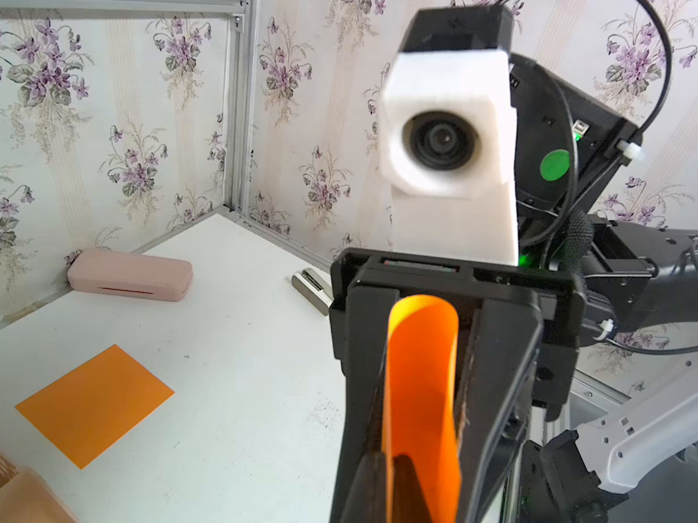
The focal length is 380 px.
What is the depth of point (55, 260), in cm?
58.3
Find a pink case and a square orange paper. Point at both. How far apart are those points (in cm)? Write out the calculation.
Pink case: at (114, 273), depth ≈ 60.1 cm
Square orange paper: at (89, 409), depth ≈ 46.9 cm
Offset across the image ≈ 16.6 cm
Depth offset = 60.1 - 46.9 = 13.2 cm
Total distance = √(offset across the image² + depth offset²) = √(16.6² + 13.2²) = 21.2 cm
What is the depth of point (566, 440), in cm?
48.4
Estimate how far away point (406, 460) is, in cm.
8.9
